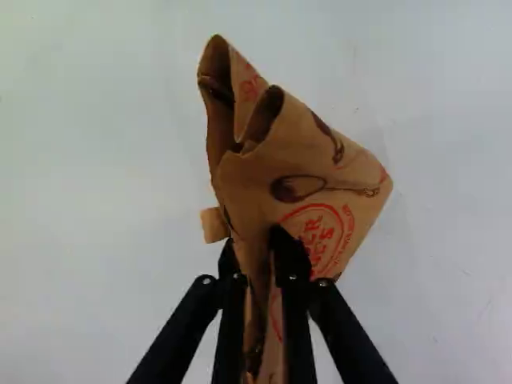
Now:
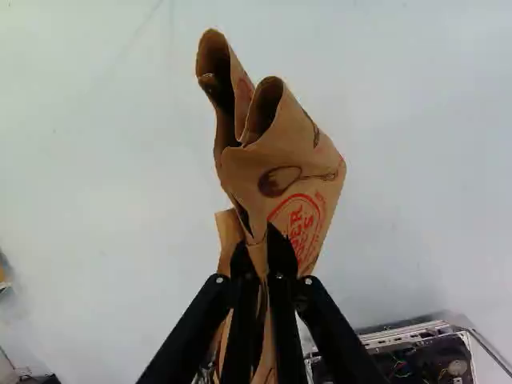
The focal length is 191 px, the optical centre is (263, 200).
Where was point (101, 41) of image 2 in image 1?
out of view
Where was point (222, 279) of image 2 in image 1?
on the gripper
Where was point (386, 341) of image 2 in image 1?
out of view
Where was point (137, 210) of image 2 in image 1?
[94, 222]
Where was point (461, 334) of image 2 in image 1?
out of view
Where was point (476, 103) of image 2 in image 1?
out of view
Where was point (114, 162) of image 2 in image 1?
[67, 148]
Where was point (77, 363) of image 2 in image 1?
out of view
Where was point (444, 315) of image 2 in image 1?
out of view
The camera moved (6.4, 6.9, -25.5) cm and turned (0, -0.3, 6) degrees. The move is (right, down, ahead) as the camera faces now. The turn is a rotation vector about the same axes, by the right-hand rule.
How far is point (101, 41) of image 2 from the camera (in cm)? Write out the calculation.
Same point in image 1: out of view, so can't triangulate
Depth ≈ 68.4 cm
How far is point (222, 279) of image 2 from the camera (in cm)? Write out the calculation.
Same point in image 1: it moves with the camera, so can't triangulate
Depth ≈ 12.5 cm
